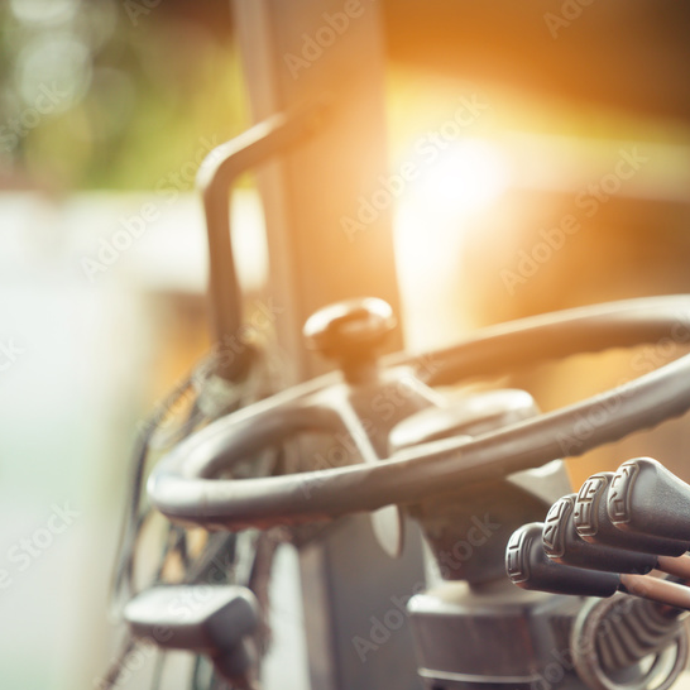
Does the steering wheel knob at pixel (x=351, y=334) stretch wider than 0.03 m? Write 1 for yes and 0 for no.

1

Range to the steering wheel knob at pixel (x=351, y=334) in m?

0.908

